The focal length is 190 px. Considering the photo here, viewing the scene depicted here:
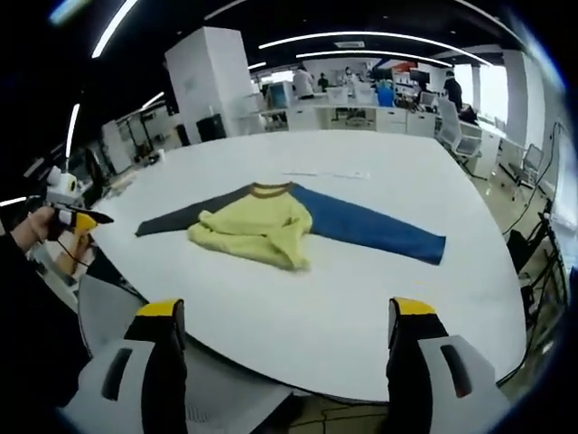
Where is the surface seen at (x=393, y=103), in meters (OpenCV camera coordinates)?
(1.350, -1.429, 1.799)

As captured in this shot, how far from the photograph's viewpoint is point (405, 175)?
54.0 cm

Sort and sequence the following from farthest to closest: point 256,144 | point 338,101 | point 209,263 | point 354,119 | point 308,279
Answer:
1. point 354,119
2. point 338,101
3. point 256,144
4. point 209,263
5. point 308,279

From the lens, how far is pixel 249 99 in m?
2.38

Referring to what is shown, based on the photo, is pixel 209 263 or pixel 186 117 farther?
pixel 186 117

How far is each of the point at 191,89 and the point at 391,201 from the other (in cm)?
336.8

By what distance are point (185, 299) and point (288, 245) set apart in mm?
241

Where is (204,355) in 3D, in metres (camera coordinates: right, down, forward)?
(-0.133, 0.227, 0.234)

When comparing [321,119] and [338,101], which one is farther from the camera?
[321,119]

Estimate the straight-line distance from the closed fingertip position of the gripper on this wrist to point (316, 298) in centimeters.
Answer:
19.0

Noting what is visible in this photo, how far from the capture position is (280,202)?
0.53m

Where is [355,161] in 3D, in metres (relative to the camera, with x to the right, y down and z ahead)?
(0.263, -0.212, 0.664)

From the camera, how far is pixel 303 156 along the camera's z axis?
0.77 metres

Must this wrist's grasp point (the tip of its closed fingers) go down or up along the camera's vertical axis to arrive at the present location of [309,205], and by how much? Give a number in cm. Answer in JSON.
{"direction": "up", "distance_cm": 8.7}

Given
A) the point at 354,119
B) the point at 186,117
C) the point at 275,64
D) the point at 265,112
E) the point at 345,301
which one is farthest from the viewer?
the point at 275,64

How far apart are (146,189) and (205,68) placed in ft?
8.13

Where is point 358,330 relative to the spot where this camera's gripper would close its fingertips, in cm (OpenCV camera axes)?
(9.8, 11.4, 10.9)

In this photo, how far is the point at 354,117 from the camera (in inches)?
165.67

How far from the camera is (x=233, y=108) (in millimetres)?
2658

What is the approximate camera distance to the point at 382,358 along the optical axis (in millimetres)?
191

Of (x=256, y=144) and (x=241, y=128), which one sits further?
(x=241, y=128)

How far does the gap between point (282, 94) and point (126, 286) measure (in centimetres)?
251.7

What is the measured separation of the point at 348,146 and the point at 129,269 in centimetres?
96.3

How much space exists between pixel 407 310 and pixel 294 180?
0.57 metres

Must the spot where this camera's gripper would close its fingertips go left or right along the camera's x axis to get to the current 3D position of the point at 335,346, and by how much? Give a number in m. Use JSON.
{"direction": "right", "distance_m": 0.061}

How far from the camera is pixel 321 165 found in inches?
26.82

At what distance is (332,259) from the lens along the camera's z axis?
0.35m
